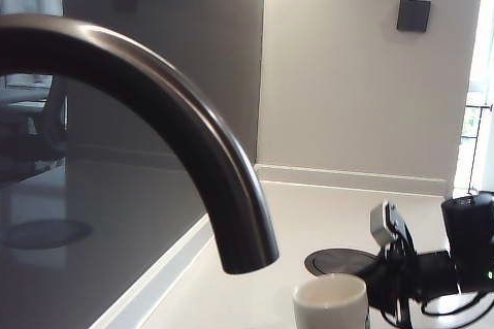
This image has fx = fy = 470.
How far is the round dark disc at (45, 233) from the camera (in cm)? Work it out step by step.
Actual size ≈ 3.0 cm
Edges: (45, 220), (47, 248)
Size in pixels = √((47 − 45)² + (248 − 220)²) = 28 px
Distance = focal length × actual size / size in pixels = 470 × 3.0 / 28 = 50.4 cm
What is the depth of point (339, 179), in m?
1.398
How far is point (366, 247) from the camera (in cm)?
98.2
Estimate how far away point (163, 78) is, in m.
0.173
